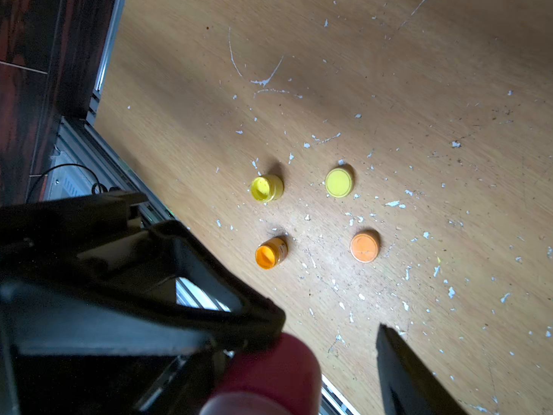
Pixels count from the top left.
How wide do my fingers need to spread to hold the orange lid at (364,247)? In cm, please. Answer: 3.4 centimetres
How far does the camera sit from the yellow lid at (339,182)? In cm, please. Answer: 29.6 centimetres
Range to the open yellow jar at (267,188)? In cm, please. Answer: 32.5 centimetres
What distance is the orange lid at (364,247) from the camera at? In cm, please. Answer: 29.2 centimetres
Find the distance between the open orange jar at (270,253) and the camera. In cm, please. Answer: 32.3 centimetres
